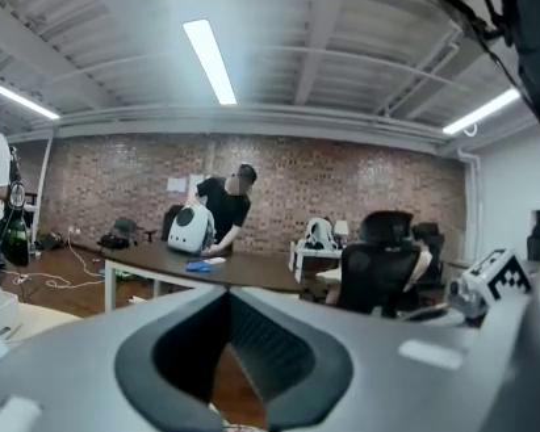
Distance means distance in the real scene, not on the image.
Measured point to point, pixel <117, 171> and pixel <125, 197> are 0.52 meters apart.
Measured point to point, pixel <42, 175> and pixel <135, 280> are 3.41 meters apart.
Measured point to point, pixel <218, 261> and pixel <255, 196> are 1.73 meters apart.
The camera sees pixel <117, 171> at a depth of 2.72 meters.
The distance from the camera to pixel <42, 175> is 2.41 meters.
